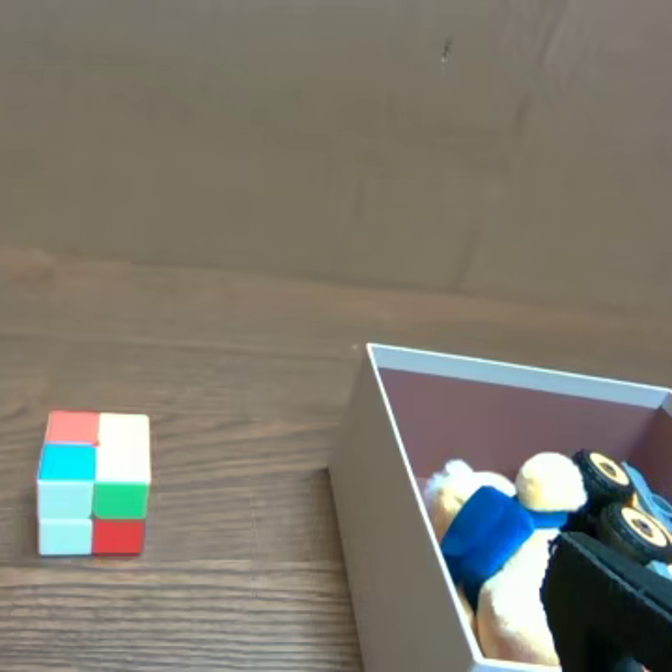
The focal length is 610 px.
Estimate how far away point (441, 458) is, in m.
0.376
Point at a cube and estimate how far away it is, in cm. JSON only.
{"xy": [94, 460], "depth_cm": 28.0}
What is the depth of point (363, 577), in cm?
28.7
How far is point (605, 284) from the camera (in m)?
0.710
